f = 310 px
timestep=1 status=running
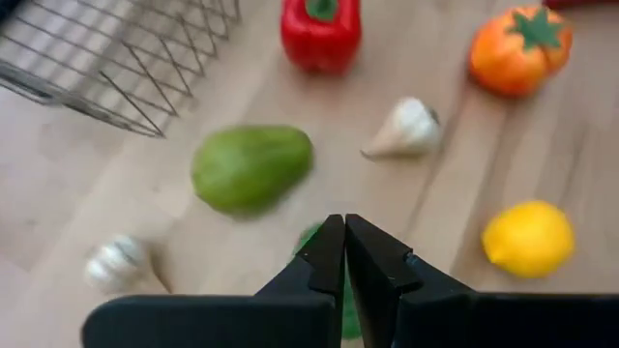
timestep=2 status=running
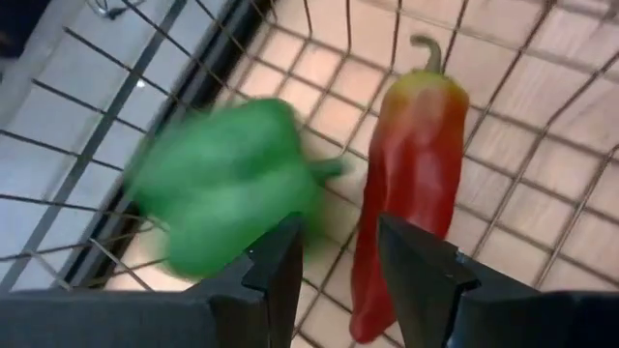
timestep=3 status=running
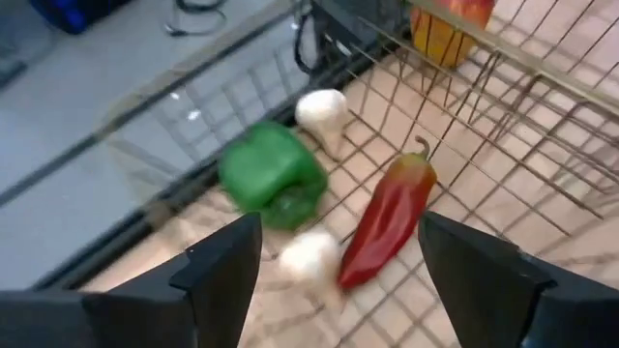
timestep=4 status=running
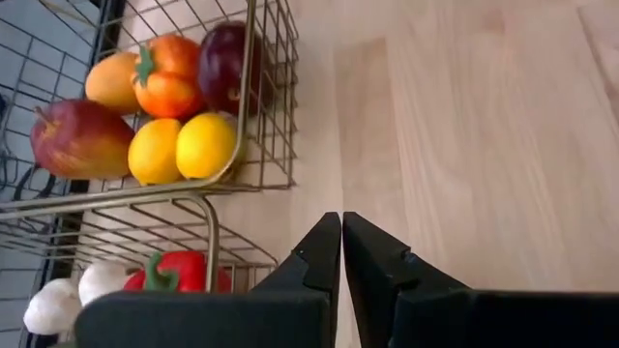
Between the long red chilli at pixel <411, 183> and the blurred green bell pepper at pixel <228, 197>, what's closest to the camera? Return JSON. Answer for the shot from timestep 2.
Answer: {"value": "blurred green bell pepper"}
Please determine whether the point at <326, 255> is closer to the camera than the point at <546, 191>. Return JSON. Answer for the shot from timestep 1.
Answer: {"value": true}
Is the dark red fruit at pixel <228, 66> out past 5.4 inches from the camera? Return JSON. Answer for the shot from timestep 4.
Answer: {"value": true}
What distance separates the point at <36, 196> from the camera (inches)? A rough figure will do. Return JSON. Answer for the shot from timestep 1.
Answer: {"value_in": 12}
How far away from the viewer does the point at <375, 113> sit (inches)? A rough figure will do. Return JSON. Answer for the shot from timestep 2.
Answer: {"value_in": 7}
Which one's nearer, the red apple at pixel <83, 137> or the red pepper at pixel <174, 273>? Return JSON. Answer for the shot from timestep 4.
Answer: {"value": "red pepper"}
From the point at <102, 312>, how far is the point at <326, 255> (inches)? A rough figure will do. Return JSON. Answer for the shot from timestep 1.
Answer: {"value_in": 2}
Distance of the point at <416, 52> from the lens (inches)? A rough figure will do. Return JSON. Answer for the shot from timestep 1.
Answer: {"value_in": 13}
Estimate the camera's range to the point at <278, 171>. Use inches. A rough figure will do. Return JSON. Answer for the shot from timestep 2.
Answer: {"value_in": 4}
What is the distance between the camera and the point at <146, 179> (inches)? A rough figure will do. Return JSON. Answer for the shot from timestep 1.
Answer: {"value_in": 12}
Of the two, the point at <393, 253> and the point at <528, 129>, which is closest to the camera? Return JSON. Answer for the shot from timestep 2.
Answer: {"value": "point at <393, 253>"}
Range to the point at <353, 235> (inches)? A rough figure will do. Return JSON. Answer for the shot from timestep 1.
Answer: {"value_in": 3}
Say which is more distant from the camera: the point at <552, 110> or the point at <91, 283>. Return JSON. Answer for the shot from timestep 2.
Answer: {"value": "point at <91, 283>"}
